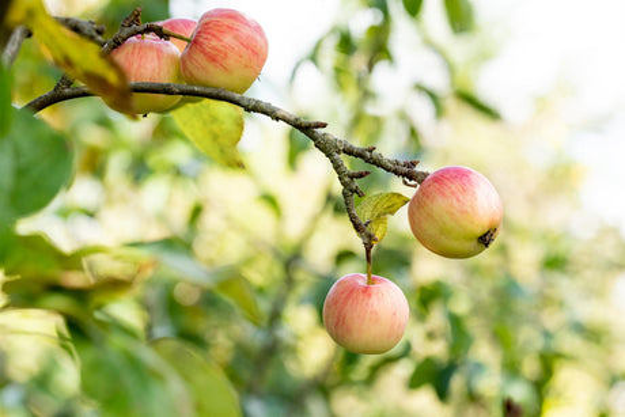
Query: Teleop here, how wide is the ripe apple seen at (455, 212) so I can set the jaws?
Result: 0.063 m wide.
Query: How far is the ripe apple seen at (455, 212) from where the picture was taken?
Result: 0.616 m, roughly.
